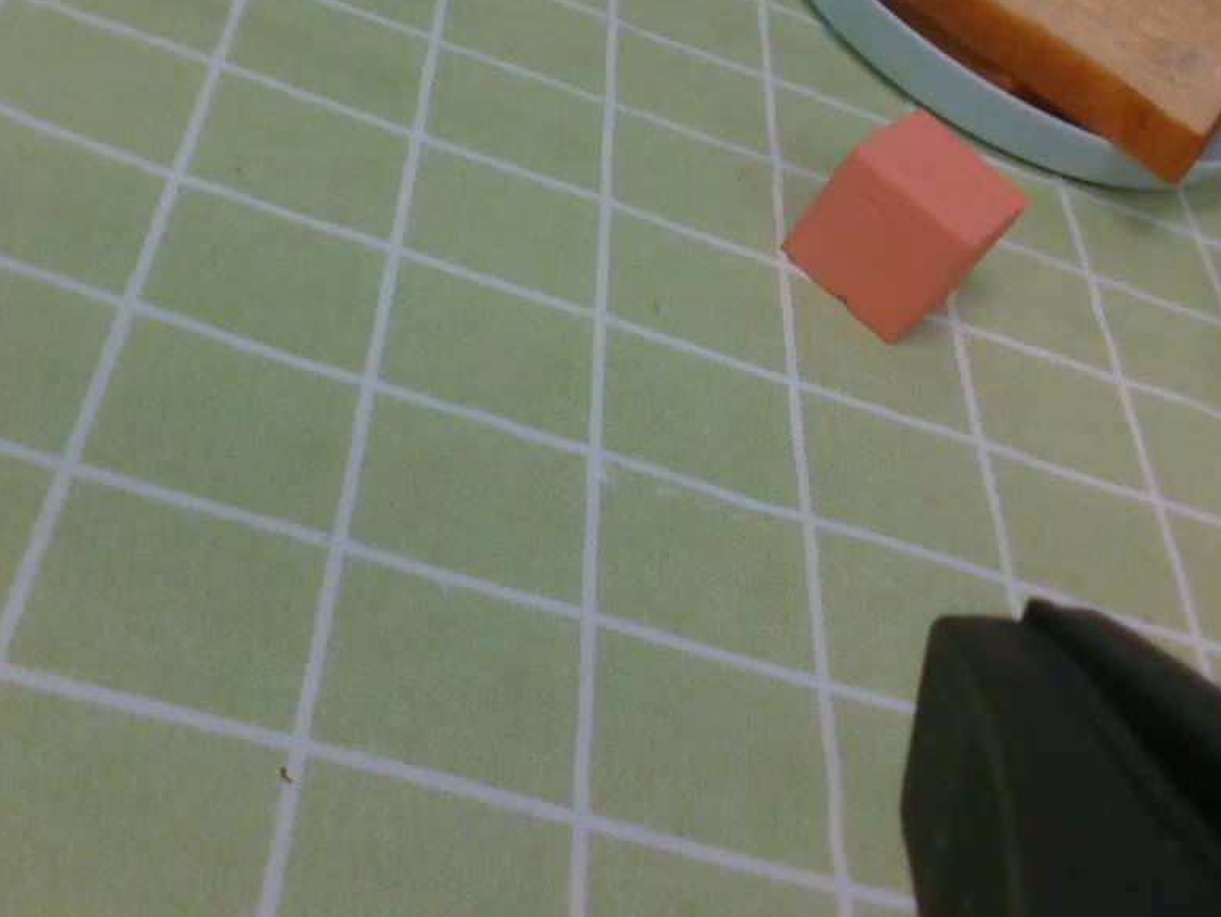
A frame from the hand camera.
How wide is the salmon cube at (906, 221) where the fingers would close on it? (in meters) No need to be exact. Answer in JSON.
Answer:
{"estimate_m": 0.05}
